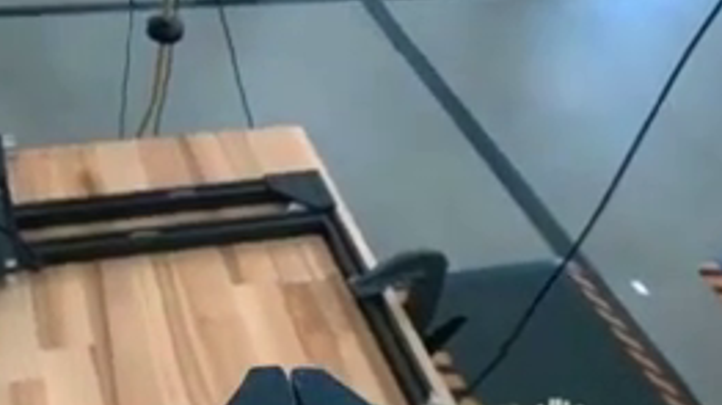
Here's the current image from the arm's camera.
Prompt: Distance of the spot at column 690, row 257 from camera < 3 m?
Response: yes

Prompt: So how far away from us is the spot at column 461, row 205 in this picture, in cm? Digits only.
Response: 246.9

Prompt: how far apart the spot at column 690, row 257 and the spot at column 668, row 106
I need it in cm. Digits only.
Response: 76.9

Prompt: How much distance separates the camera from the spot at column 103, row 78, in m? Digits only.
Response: 2.637

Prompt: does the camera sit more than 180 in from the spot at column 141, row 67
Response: no

